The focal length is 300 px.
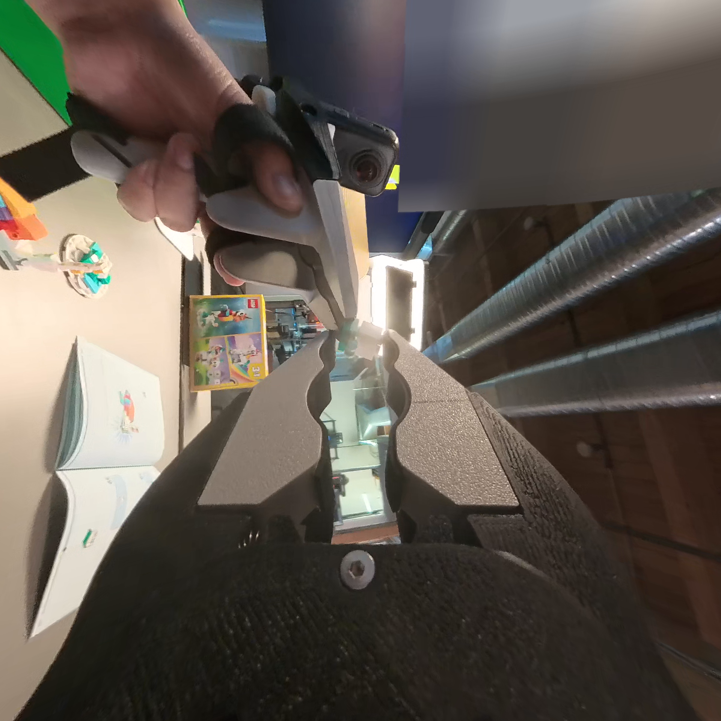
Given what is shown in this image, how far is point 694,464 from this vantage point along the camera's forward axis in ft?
6.23

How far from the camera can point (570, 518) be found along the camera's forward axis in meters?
0.06

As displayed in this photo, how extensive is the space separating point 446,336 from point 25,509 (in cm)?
388.5

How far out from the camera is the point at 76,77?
0.14 metres

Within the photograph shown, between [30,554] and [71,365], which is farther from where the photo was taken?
[71,365]

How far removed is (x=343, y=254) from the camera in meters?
0.14

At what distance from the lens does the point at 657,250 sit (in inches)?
60.60

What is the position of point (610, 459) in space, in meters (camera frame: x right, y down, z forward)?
(2.097, 0.830, 2.538)

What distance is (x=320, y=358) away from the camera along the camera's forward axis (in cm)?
11.3

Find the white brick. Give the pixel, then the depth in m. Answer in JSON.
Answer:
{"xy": [366, 340], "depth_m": 0.132}

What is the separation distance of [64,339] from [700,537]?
2.97 m

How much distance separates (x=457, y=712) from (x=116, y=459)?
416 millimetres

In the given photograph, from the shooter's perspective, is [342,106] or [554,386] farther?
[554,386]

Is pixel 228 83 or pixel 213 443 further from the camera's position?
pixel 228 83

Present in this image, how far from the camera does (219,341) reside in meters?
0.60

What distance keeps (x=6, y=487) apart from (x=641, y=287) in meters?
3.13

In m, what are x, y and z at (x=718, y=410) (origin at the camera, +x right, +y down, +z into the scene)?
(2.202, 0.308, 1.858)

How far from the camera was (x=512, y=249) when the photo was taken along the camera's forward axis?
3280mm
